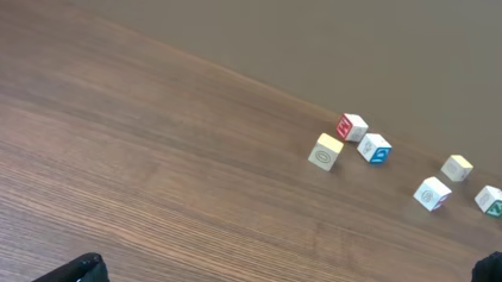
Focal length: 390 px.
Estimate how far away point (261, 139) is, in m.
0.476
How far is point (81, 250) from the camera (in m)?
0.264
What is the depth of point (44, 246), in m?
0.255
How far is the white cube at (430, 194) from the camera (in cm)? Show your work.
Real span: about 3.7 cm
Opposite edges: (421, 204), (441, 183)
Apparent span = sqrt((441 - 421)^2 + (204 - 183)^2) = 29 px
Depth = focal length * real span / apparent span = 390 * 3.7 / 29 = 49.8 cm
